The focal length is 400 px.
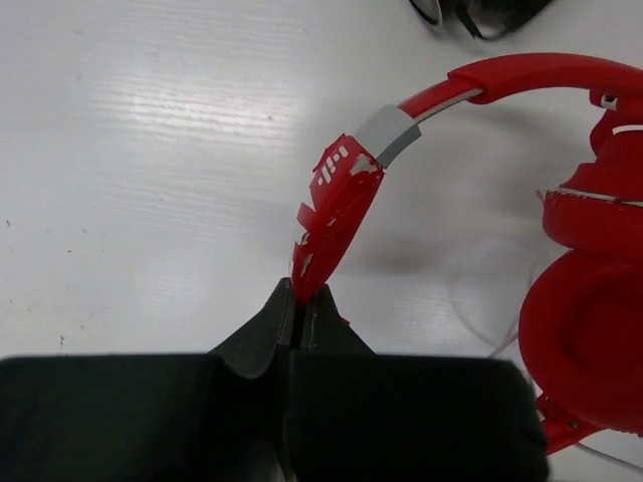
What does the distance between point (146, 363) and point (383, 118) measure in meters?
0.095

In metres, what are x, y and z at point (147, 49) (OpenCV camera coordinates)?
(-0.106, -0.119, 0.238)

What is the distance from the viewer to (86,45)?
23.6cm

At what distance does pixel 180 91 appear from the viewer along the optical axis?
24.4cm

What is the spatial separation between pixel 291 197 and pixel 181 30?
0.394 feet

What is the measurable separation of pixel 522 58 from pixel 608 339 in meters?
0.121

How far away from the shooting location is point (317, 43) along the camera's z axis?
0.239 m

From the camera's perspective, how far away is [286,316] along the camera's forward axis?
0.345 feet

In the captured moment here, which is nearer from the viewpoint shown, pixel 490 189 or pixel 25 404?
pixel 25 404

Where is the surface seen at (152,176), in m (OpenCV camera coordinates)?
(-0.111, -0.045, 0.258)

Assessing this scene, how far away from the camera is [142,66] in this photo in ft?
0.788

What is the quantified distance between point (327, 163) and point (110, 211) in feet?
0.679

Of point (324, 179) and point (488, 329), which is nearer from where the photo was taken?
point (324, 179)

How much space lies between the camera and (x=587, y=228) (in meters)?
0.149

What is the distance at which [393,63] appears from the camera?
0.796 ft

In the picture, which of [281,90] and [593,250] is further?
[281,90]

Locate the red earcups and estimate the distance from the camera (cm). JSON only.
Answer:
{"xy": [588, 331], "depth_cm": 16.7}

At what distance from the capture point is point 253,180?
26.0 centimetres
